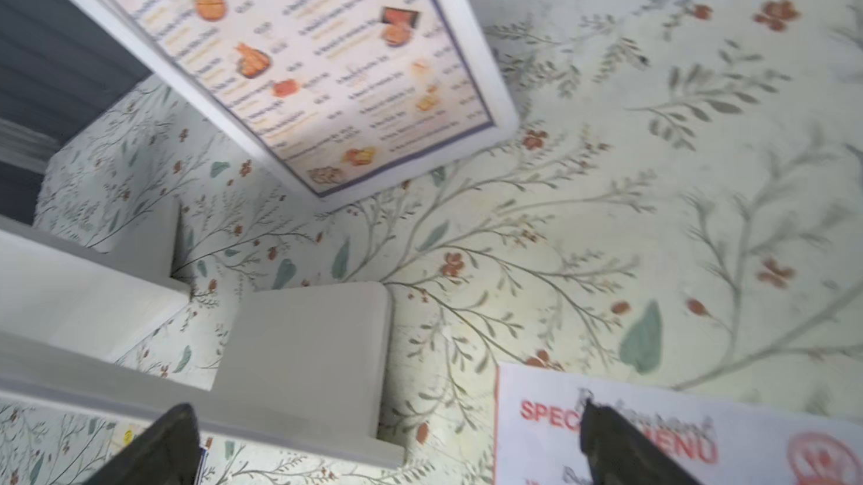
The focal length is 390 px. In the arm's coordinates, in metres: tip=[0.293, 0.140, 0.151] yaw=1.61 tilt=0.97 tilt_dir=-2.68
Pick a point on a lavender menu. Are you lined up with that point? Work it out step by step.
Lavender menu: pixel (705, 467)
Where the gripper would land if lowered straight down: (538, 402)
Gap right in the image ≈ 0.066 m
Gap up in the image ≈ -0.021 m
Image right, in the arm's axes = (cos(yaw), sin(yaw)) = (cos(1.61), sin(1.61)) = (-0.039, 0.999)
Image up, in the arm's axes = (-sin(yaw), cos(yaw)) = (-0.999, -0.039)
Move = gap right × image right + gap up × image up = 0.066 × (-0.039, 0.999) + (-0.021) × (-0.999, -0.039) = (0.018, 0.067) m
Target = tip + move = (0.293, 0.140) + (0.018, 0.067) = (0.311, 0.207) m
Distance to move = √(0.018² + 0.067²) = 0.069 m
Lined up (within 0.02 m)? 0.069 ≥ 0.02, so no
